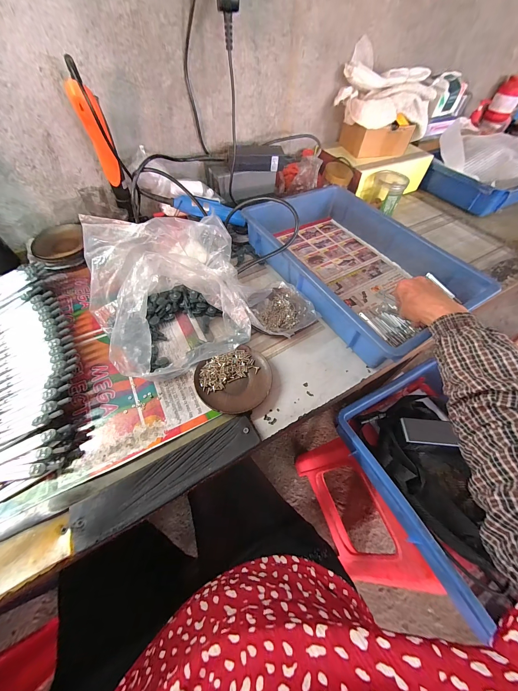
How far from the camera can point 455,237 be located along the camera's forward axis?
661 mm

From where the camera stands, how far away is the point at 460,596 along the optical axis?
0.330 meters

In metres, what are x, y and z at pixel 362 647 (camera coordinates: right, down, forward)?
(0.080, 0.232, 0.188)

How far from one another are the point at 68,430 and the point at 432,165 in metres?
1.122

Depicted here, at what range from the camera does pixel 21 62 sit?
0.377 metres

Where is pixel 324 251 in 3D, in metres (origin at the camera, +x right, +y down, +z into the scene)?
(0.155, -0.222, 0.583)

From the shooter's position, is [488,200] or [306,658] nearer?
[306,658]

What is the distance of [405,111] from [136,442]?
37.13 inches

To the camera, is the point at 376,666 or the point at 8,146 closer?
the point at 376,666

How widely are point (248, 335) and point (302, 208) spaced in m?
0.396

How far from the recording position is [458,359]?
29.6 cm

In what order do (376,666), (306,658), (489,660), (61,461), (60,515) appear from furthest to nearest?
(61,461) → (60,515) → (306,658) → (376,666) → (489,660)

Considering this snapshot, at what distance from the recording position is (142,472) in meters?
0.304

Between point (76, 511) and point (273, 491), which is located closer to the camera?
point (76, 511)

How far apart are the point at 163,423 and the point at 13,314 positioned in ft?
1.033

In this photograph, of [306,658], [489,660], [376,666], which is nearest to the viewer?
[489,660]

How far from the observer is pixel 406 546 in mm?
447

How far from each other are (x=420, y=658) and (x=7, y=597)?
37.3cm

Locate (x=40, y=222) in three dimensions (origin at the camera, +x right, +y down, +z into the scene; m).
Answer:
(-0.471, -0.267, 0.530)

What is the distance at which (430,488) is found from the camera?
45.8 cm

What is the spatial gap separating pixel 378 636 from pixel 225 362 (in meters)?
0.317

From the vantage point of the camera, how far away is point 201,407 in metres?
0.360

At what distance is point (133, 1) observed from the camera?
0.390 metres
